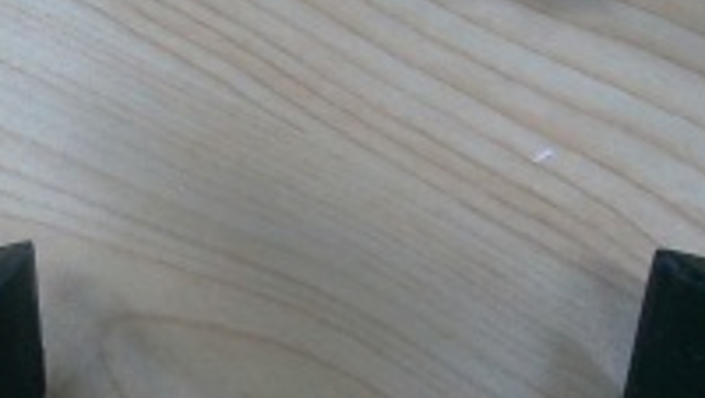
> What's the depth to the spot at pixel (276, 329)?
Roughly 0.105 m from the viewpoint.
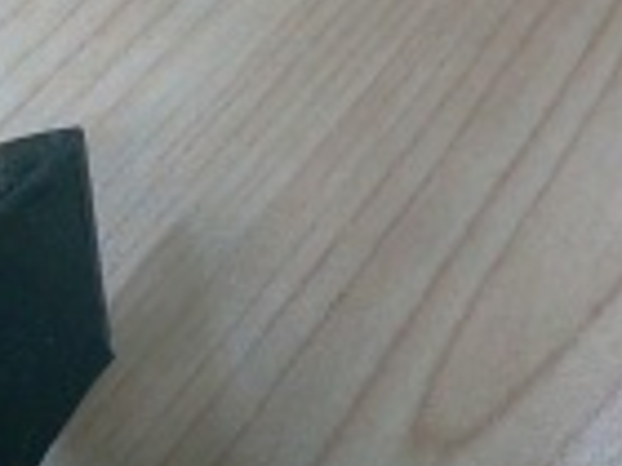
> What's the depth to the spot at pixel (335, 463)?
Roughly 0.095 m from the viewpoint.
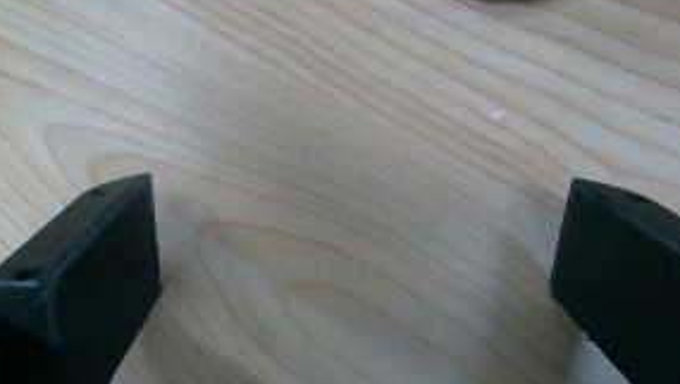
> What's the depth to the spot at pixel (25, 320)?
Roughly 0.058 m from the viewpoint.
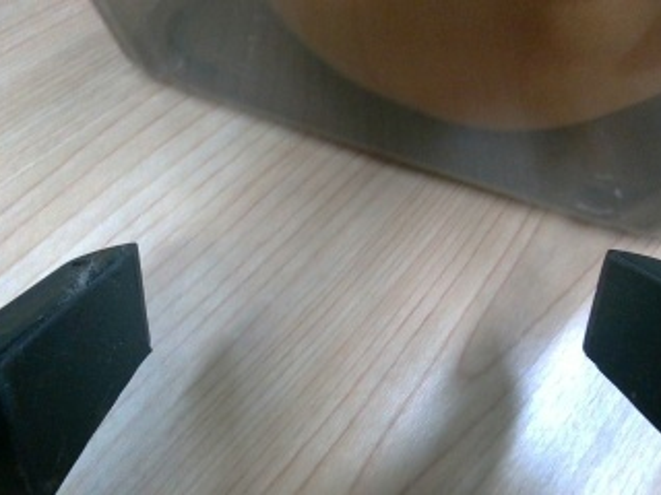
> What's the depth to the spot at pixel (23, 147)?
Roughly 0.137 m from the viewpoint.
